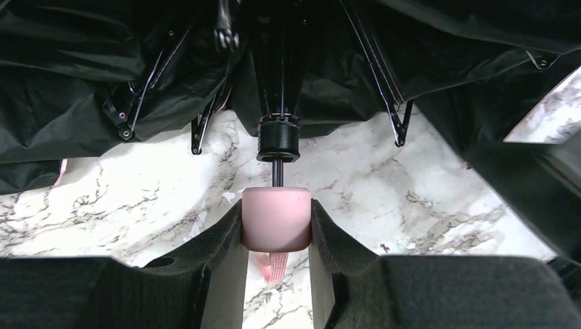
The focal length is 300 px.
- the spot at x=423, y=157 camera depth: 25 centimeters
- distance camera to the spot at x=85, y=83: 13 centimeters
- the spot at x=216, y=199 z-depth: 20 centimeters
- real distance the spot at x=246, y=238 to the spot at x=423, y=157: 18 centimeters
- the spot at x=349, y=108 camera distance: 20 centimeters
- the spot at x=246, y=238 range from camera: 12 centimeters
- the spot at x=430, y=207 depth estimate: 25 centimeters
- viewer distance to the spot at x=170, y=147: 19 centimeters
